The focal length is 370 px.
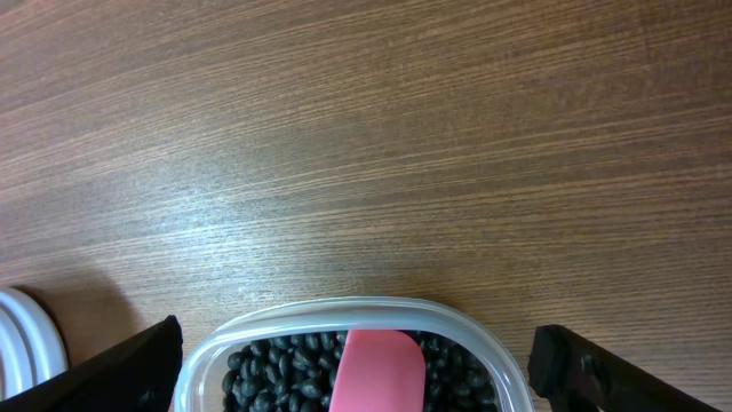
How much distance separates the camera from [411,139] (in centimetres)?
22.4

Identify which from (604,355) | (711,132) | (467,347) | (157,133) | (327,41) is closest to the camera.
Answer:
(604,355)

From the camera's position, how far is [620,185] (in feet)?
0.624

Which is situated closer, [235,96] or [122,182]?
[235,96]

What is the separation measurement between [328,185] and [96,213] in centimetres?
20.4

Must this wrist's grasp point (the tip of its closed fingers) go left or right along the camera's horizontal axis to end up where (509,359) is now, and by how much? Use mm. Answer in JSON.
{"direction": "right", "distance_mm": 56}

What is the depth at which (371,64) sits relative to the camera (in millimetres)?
234

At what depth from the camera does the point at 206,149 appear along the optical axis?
26.9cm

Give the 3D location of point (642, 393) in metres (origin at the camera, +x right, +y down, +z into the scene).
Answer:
(0.047, 0.032, 0.062)

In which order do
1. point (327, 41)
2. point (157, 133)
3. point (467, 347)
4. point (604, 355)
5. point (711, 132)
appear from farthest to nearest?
point (157, 133), point (327, 41), point (711, 132), point (467, 347), point (604, 355)

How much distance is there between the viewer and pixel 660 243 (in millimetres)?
184

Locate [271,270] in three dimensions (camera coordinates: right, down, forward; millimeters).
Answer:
(-61, 44, 249)

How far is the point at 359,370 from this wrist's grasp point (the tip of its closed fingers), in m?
0.063

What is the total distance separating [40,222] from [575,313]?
41.2 cm

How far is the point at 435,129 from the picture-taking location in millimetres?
220

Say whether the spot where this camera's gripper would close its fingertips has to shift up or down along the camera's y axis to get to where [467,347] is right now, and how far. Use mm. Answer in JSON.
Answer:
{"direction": "down", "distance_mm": 20}

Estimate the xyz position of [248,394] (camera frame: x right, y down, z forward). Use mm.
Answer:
(-56, 93, 182)

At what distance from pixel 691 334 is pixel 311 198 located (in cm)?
21.4

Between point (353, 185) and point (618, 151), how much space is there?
146mm

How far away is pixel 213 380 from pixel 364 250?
0.108m

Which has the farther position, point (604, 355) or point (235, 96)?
point (235, 96)

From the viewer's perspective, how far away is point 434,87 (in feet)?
0.726

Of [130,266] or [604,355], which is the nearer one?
[604,355]

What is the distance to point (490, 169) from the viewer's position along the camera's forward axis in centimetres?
21.0

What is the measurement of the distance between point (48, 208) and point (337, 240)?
267 mm

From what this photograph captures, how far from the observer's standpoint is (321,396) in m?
0.169

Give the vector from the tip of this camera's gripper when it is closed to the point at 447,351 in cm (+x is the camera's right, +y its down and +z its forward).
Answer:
(4.1, 3.5, 8.2)
